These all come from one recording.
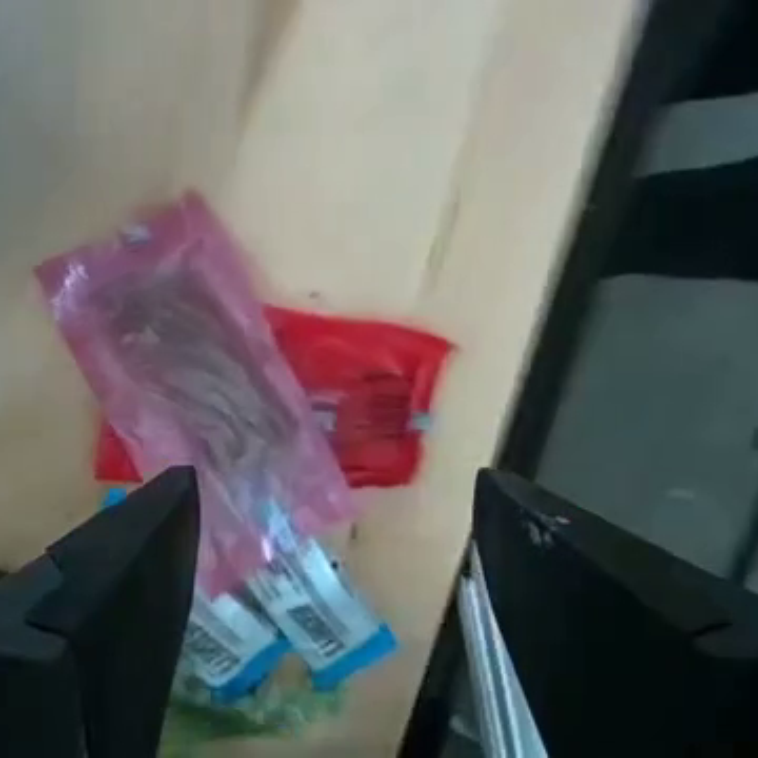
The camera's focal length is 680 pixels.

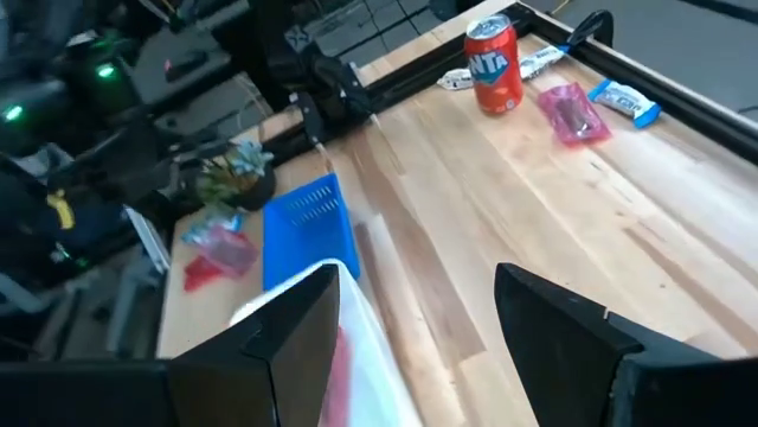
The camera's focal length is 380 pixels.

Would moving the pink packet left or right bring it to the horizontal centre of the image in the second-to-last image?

Right.

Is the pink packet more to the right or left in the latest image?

Right.

